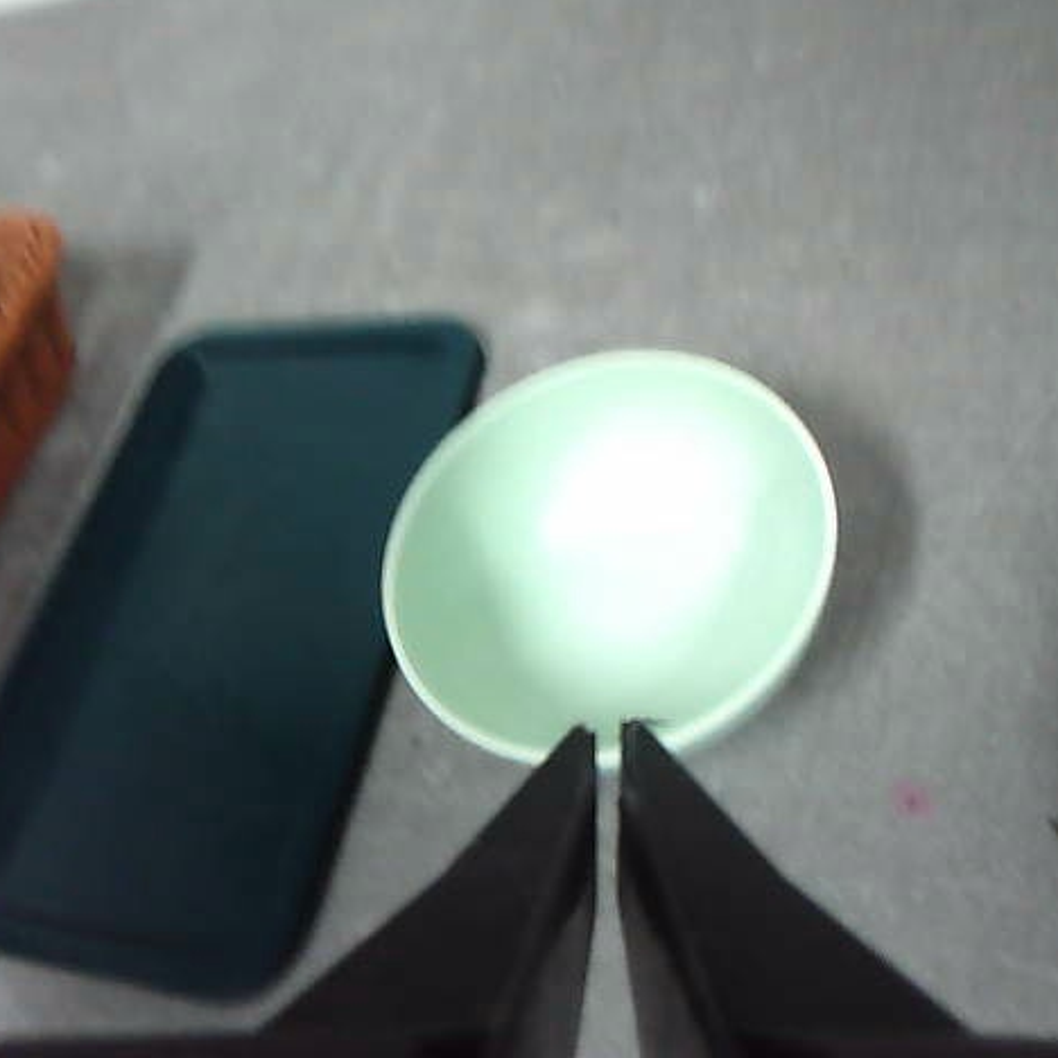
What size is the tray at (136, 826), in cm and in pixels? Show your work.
Real span ≈ 26.0 cm
Edge pixels: (86, 968), (300, 327)
Span in the image = sqrt((300 - 86)^2 + (968 - 327)^2) = 676 px
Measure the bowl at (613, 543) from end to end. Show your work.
Real span ≈ 13.7 cm
Edge pixels: (385, 559), (833, 559)
Span in the image = 833 - 385 = 448 px
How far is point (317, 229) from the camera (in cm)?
49.9
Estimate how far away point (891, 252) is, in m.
0.392
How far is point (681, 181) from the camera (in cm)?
44.5
